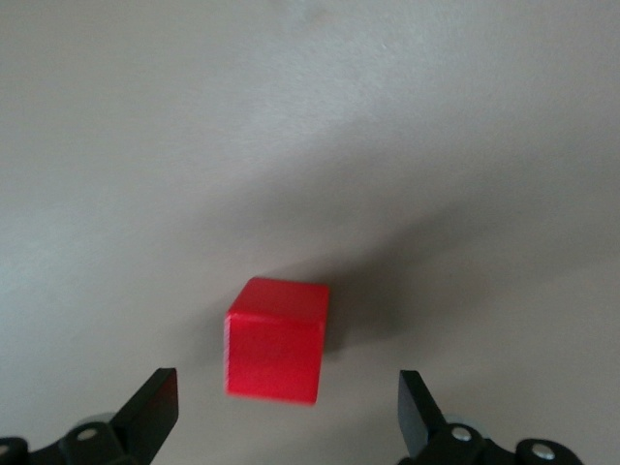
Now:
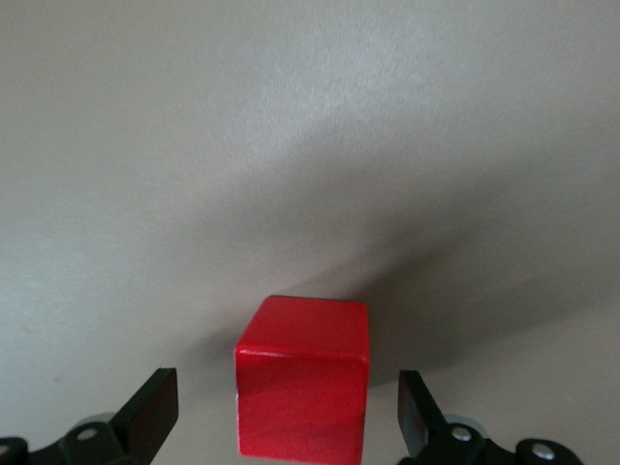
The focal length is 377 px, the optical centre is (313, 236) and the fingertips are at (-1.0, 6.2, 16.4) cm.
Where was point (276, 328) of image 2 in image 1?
[257, 302]
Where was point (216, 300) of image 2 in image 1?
[209, 281]
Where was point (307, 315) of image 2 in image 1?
[282, 292]
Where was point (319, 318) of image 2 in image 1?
[291, 295]
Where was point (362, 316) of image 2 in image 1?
[325, 294]
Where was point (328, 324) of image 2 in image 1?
[298, 299]
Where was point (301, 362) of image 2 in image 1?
[275, 327]
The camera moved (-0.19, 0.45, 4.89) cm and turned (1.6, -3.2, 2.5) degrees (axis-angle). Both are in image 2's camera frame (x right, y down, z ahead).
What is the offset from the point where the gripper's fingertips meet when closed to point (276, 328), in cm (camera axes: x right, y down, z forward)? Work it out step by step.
Same point in image 1: (257, 302)
Lens distortion: small
Without the rotation = (257, 302) rotated by (-1.6, 3.2, -2.5) degrees = (281, 314)
Parallax in y = 314 - 328 = -14 px
Pixels from centre = 314 - 236 = 78 px
Depth = (focal length * move down - pixels from centre * move ahead) / parallax = (377 * 0.45 - 78 * 4.89) / (-14) = (169.65 - 381.42) / (-14) = -211.77 / (-14) = 15.1 cm
Right of the camera = (x - centre x) * depth / focal length = (276 - 313) * 15.1 / 377 = -1.5 cm
Down from the camera = (y - centre y) * depth / focal length = (328 - 236) * 15.1 / 377 = 3.7 cm
Offset = (right, down, depth) - fingertips = (-1.5, 3.7, 15.1) - (-1.0, 6.2, 16.4) = (-0.5, -2.5, -1.3) cm
Between the fingers? no
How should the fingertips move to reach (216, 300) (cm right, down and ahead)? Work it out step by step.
Same point in image 1: (209, 281)
Lens distortion: small
Without the rotation = (209, 281) rotated by (-1.6, 3.2, -2.5) degrees = (233, 295)
Parallax in x = 233 - 216 = 17 px
Pixels from centre = 233 - 313 = -80 px
Depth = (focal length * move right - pixels from centre * move ahead) / parallax = (377 * (-0.19) - (-80) * 4.89) / 17 = (-71.63 - (-391.2)) / 17 = 319.57 / 17 = 18.8 cm
Right of the camera = (x - centre x) * depth / focal length = (216 - 313) * 18.8 / 377 = -4.8 cm
Down from the camera = (y - centre y) * depth / focal length = (300 - 236) * 18.8 / 377 = 3.2 cm
Offset = (right, down, depth) - fingertips = (-4.8, 3.2, 18.8) - (-1.0, 6.2, 16.4) = (-3.8, -3.0, 2.4) cm
Between the fingers? no
